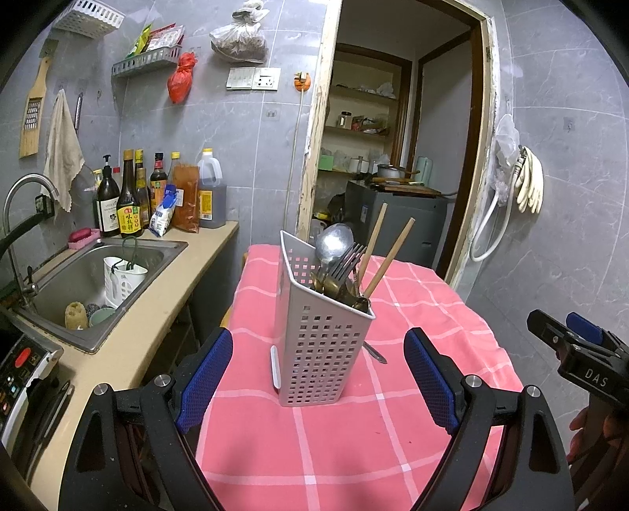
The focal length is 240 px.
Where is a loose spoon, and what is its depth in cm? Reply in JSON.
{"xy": [376, 353], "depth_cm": 33.2}
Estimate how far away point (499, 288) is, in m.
0.794
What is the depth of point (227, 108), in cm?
62.1
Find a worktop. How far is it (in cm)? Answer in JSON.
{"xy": [346, 448], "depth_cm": 19.2}
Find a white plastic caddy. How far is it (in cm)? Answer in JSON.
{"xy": [320, 338], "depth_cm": 19.3}
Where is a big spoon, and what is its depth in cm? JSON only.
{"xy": [334, 242], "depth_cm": 27.2}
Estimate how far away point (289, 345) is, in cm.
19.2
